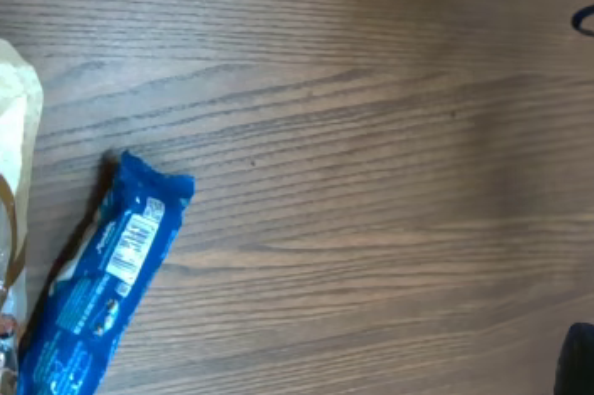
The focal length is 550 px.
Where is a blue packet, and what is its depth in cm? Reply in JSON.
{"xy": [100, 284], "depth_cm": 29.2}
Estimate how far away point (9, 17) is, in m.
0.300
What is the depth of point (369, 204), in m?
0.400
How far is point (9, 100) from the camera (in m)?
0.260
